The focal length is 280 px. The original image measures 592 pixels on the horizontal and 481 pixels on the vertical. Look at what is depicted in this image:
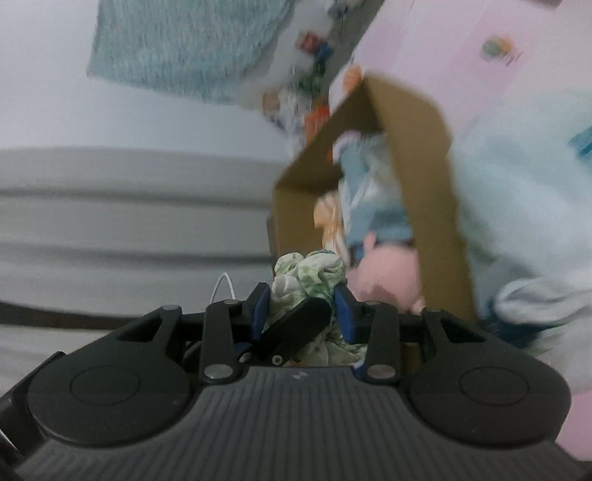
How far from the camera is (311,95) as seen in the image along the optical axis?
1.55 m

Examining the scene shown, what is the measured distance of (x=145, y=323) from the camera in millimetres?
75

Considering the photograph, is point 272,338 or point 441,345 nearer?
point 441,345

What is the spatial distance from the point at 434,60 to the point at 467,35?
68 mm

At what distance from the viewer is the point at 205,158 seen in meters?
1.74

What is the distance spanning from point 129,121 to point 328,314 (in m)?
2.04

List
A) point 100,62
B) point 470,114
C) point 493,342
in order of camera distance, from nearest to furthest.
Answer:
point 493,342, point 470,114, point 100,62

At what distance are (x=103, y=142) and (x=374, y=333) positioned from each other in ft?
6.62

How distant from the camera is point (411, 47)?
1.125 feet

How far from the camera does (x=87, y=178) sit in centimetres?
141.8

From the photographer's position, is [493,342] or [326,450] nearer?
[326,450]

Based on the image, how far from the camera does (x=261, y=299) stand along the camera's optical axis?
11.2 cm

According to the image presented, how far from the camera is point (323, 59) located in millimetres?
1420

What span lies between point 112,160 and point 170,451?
6.498 feet

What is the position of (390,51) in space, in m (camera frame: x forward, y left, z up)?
(0.385, -0.154, 0.314)

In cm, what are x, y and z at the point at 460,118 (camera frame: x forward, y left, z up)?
(28.6, -20.1, 14.5)

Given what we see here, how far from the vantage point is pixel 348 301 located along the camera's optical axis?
10.5 centimetres
